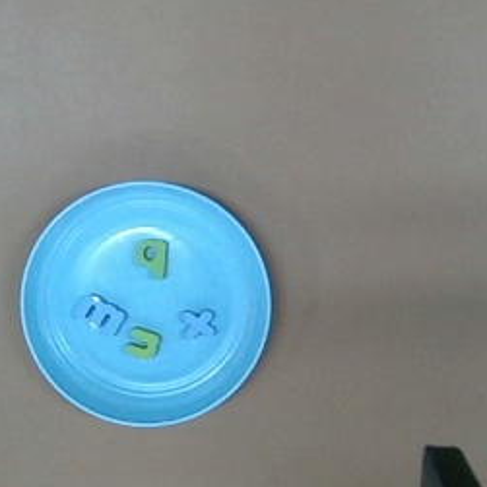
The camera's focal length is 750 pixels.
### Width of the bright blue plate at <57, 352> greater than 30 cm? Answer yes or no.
No.

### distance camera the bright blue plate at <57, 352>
61.4 cm.

